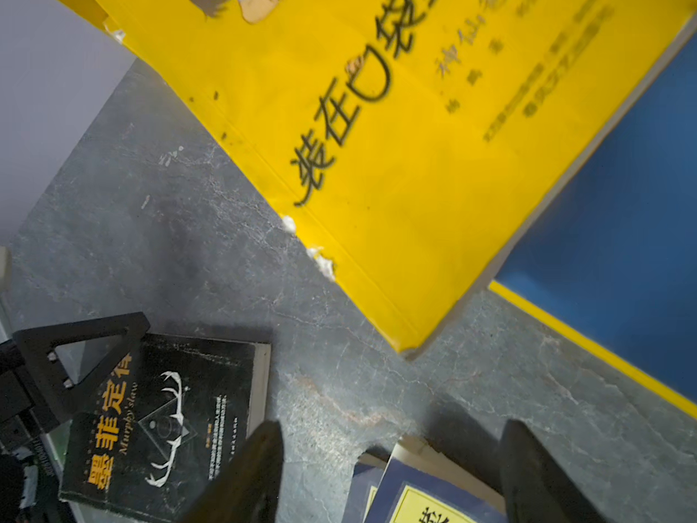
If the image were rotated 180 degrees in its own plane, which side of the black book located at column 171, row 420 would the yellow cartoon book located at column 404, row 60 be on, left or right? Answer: left
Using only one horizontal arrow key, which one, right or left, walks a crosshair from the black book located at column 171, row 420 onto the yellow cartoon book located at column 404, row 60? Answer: right
